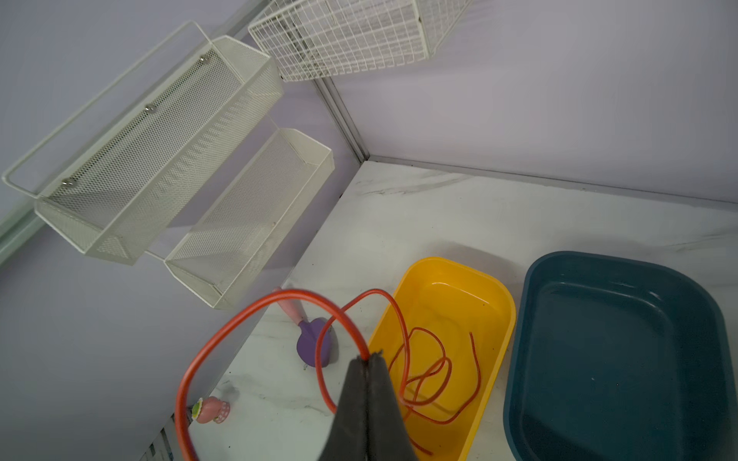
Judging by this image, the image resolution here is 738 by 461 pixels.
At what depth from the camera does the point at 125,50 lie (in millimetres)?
368

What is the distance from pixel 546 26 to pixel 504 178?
0.818 feet

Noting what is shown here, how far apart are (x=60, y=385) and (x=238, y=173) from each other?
41.8 centimetres

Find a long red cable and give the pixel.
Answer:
(256, 307)

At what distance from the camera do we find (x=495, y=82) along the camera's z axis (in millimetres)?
409

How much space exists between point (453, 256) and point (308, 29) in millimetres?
457

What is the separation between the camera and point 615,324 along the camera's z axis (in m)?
0.325

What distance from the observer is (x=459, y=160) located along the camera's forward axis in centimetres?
58.5

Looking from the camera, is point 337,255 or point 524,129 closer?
point 524,129

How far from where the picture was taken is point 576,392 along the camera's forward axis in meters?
0.309

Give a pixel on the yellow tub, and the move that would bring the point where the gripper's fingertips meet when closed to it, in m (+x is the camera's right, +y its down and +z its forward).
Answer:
(439, 295), offset (0.127, 0.064, 0.342)

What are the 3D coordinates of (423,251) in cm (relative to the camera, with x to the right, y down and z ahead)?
(11.4, 5.2, 50.1)

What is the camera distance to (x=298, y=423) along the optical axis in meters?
0.433

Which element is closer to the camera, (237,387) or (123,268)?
(123,268)

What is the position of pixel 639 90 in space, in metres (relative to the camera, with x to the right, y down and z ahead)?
(0.340, -0.153, 0.319)

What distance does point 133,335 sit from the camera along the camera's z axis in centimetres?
46.3

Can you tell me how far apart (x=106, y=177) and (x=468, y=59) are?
0.563 metres

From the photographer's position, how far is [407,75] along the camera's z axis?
1.616 feet

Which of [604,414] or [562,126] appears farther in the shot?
[562,126]
